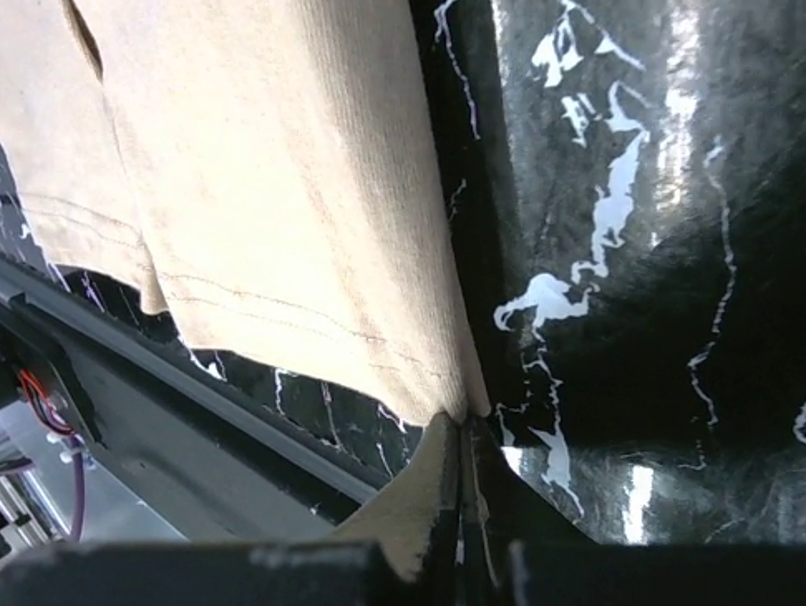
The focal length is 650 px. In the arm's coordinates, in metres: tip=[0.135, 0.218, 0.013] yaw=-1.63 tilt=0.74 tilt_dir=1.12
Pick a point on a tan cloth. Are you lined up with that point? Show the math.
Tan cloth: pixel (241, 168)
Where the gripper would land if lowered vertically: (469, 422)
Offset right in the image ~ -0.058 m
Offset up in the image ~ 0.051 m
Image right, in the arm's axes = (cos(yaw), sin(yaw)) = (cos(-1.63), sin(-1.63)) = (-0.059, -0.998)
Image up, in the arm's axes = (-sin(yaw), cos(yaw)) = (0.998, -0.059)
Move = offset right * image right + offset up * image up = -0.058 * (-0.059, -0.998) + 0.051 * (0.998, -0.059) = (0.054, 0.055) m
Target = tip + move = (0.135, 0.218) + (0.054, 0.055) = (0.189, 0.273) m
Length of the move = sqrt(0.054**2 + 0.055**2) = 0.077 m
Lined up (within 0.02 m)? 0.077 >= 0.02, so no
